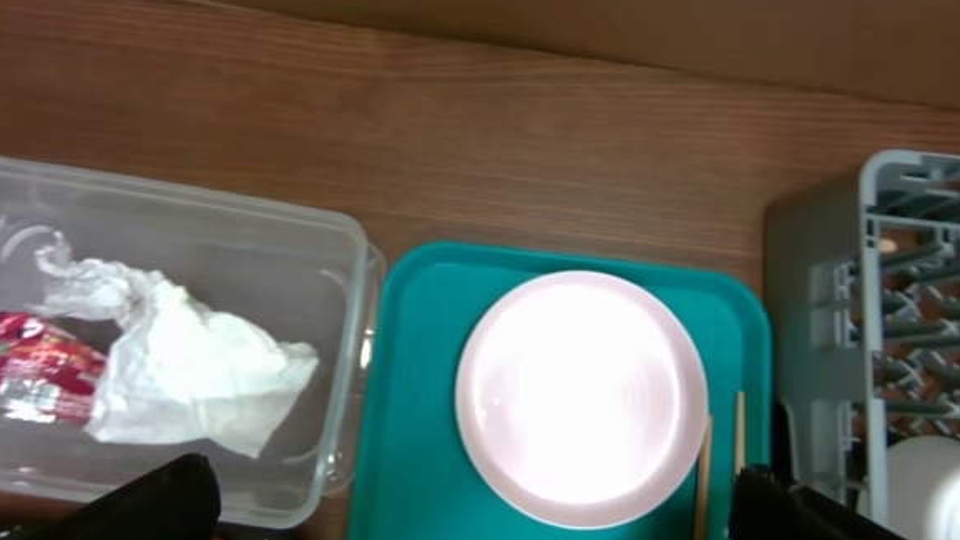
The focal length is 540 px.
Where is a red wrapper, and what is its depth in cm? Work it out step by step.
Location: (45, 368)
Edges: (30, 419), (53, 325)
Size in the image = √((53 - 30)² + (419 - 325)²) = 97 px
Actual size ≈ 6.8 cm
Distance = focal length · actual size / size in the image = 540 · 6.8 / 97 = 37.9 cm
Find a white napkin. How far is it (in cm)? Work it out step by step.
Location: (203, 381)
Edges: (112, 441), (185, 290)
Size in the image = √((185 - 112)² + (441 - 290)²) = 168 px
Actual size ≈ 10.7 cm
Distance = focal length · actual size / size in the image = 540 · 10.7 / 168 = 34.4 cm
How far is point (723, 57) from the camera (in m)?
0.448
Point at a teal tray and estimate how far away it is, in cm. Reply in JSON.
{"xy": [439, 539], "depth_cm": 39.4}
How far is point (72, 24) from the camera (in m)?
0.458
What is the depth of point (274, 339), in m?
0.412
